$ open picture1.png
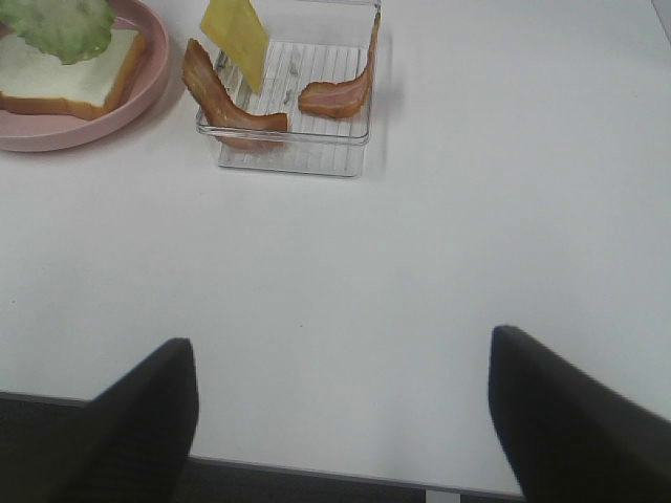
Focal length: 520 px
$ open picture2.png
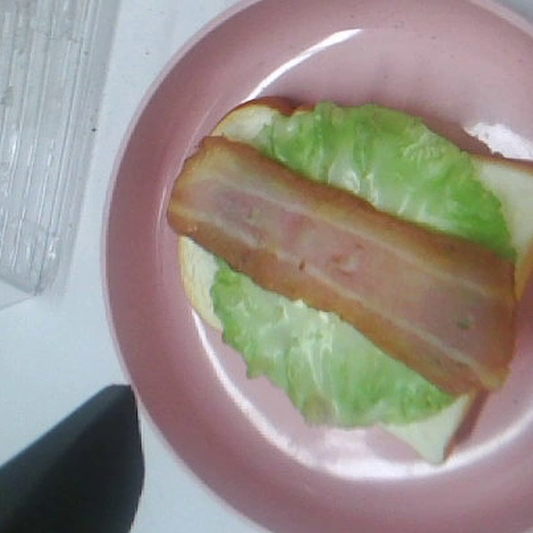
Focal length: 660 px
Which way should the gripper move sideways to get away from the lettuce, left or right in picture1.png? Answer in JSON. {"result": "right"}
